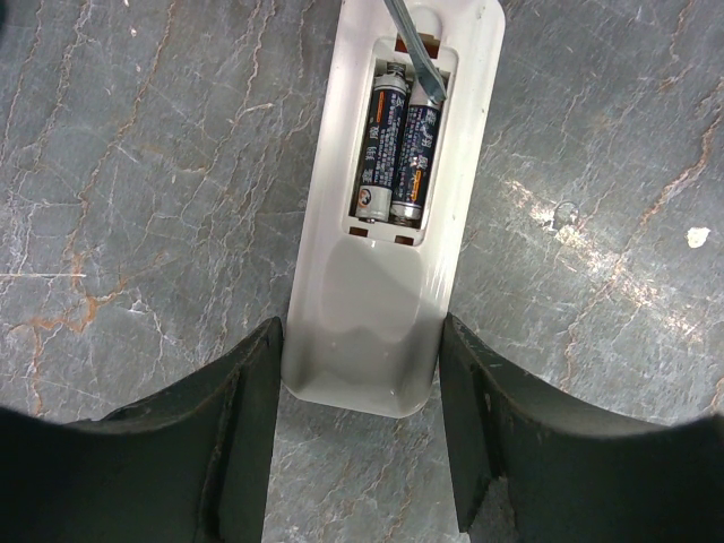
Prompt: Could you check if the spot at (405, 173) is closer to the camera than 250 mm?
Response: yep

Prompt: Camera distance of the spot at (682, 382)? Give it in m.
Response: 0.144 m

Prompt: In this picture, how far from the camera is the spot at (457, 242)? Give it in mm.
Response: 131 mm

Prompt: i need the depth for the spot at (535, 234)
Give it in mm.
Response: 146 mm

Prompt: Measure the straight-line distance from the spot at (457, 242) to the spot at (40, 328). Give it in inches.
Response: 6.4 in

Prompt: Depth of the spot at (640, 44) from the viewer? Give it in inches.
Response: 5.4 in

